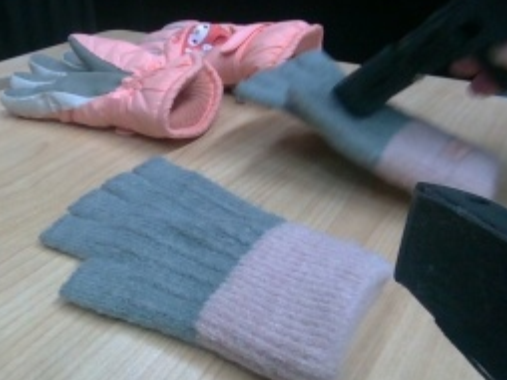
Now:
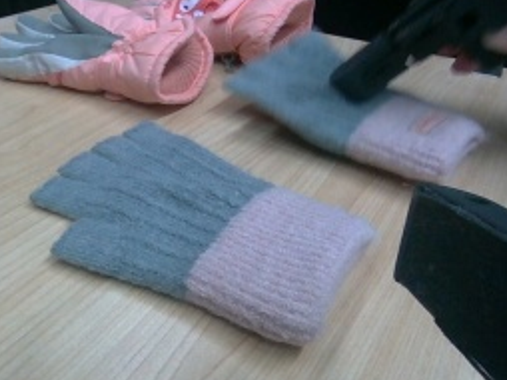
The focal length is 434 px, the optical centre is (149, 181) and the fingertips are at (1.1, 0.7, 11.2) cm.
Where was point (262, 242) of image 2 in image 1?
[274, 282]
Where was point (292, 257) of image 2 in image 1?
[305, 297]
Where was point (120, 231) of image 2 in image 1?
[129, 271]
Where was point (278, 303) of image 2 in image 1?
[291, 347]
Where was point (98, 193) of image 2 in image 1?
[108, 231]
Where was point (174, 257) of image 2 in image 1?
[183, 298]
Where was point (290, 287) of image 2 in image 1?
[303, 330]
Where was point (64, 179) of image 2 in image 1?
[74, 217]
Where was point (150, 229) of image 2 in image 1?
[160, 268]
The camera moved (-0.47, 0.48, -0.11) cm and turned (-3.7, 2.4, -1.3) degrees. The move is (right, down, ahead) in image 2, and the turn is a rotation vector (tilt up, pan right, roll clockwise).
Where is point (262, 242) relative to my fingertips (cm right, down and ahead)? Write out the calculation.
Match in image 1: (274, 282)
Lens distortion: small
With the camera's turn undone = (274, 282) rotated by (3.7, -2.4, 1.3) degrees = (251, 254)
Shift in y = 254 − 242 = 12 px
Pixels from centre = 254 − 181 = 73 px
Depth = (focal length × move down − pixels from centre × move ahead) ÷ shift = (434 × 0.48 − 73 × (-0.11)) ÷ 12 = (208.32 − (-8.03)) ÷ 12 = 216.35 ÷ 12 = 18.0 cm
Right of the camera = (x − centre x) × depth ÷ focal length = (262 − 149) × 18.0 ÷ 434 = 4.7 cm
Down from the camera = (y − centre y) × depth ÷ focal length = (242 − 181) × 18.0 ÷ 434 = 2.5 cm
Offset = (right, down, depth) − fingertips = (4.7, 2.5, 18.0) − (1.1, 0.7, 11.2) = (3.6, 1.8, 6.8) cm
Would closing now pinch that exact spot? no
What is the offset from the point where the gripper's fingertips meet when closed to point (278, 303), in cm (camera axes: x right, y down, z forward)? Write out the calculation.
Match in image 1: (291, 347)
Lens distortion: small
With the camera's turn undone = (291, 347) rotated by (3.7, -2.4, 1.3) degrees = (265, 317)
Shift in y = 317 − 303 = 14 px
Pixels from centre = 317 − 181 = 136 px
Depth = (focal length × move down − pixels from centre × move ahead) ÷ shift = (434 × 0.48 − 136 × (-0.11)) ÷ 14 = (208.32 − (-14.96)) ÷ 14 = 223.28 ÷ 14 = 15.9 cm
Right of the camera = (x − centre x) × depth ÷ focal length = (278 − 149) × 15.9 ÷ 434 = 4.7 cm
Down from the camera = (y − centre y) × depth ÷ focal length = (303 − 181) × 15.9 ÷ 434 = 4.5 cm
Offset = (right, down, depth) − fingertips = (4.7, 4.5, 15.9) − (1.1, 0.7, 11.2) = (3.6, 3.8, 4.7) cm
Would closing now pinch that exact spot? no
